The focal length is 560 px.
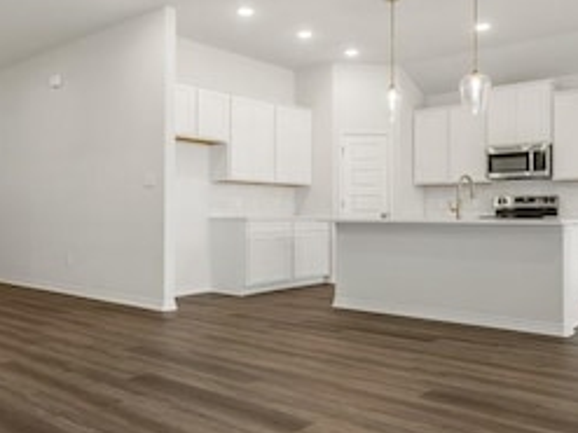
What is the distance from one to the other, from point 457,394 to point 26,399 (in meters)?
2.18

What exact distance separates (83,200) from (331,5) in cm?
344

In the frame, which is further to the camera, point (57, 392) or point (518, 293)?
point (518, 293)

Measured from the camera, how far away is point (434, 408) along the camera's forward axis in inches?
106

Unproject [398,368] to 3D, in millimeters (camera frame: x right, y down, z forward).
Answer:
(672, 907, 3367)

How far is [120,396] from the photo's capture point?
2913mm

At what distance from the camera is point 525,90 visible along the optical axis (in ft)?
22.2

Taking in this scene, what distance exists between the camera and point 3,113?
771cm

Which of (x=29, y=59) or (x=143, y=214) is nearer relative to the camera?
(x=143, y=214)

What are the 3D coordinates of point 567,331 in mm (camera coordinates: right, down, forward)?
(2137, 866, 4206)

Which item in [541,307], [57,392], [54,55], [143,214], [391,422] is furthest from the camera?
[54,55]

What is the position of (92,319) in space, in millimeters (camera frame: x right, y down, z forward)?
(-1704, 888, 5002)

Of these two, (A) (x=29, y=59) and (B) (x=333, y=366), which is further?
(A) (x=29, y=59)

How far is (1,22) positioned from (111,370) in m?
4.34

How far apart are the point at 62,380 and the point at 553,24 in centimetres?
563

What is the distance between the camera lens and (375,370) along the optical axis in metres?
3.32

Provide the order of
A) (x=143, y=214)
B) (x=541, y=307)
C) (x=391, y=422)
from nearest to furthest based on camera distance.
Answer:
(x=391, y=422) → (x=541, y=307) → (x=143, y=214)

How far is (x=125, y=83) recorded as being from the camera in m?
5.83

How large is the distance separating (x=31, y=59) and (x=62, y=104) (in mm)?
1046

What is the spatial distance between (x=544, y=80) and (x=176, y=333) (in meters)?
5.36

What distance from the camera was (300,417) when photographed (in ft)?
8.49

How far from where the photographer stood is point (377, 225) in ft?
17.3

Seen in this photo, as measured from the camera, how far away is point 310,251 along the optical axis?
728 cm
